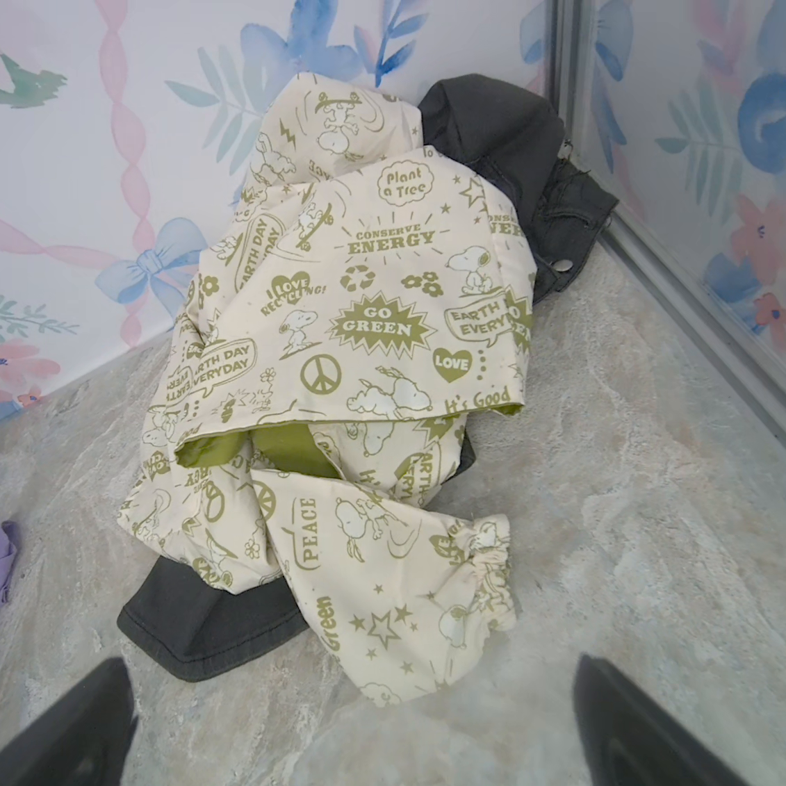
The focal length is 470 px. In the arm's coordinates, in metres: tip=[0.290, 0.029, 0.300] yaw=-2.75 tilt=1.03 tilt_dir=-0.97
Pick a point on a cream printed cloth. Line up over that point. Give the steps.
Cream printed cloth: at (355, 320)
Where the gripper would land: (480, 702)
Offset right in the image ≈ -0.052 m
Offset up in the image ≈ 0.244 m
Image right, in the arm's axes = (cos(yaw), sin(yaw)) = (cos(-2.75), sin(-2.75)) = (-0.924, -0.382)
Image up, in the arm's axes = (-sin(yaw), cos(yaw)) = (0.382, -0.924)
Move = offset right × image right + offset up × image up = -0.052 × (-0.924, -0.382) + 0.244 × (0.382, -0.924) = (0.141, -0.206) m
Goal = tip + move = (0.290, 0.029) + (0.141, -0.206) = (0.431, -0.177) m
Distance to move = √(0.141² + (-0.206)²) = 0.250 m
Lined up before moving (within 0.02 m)? 0.250 ≥ 0.02, so no
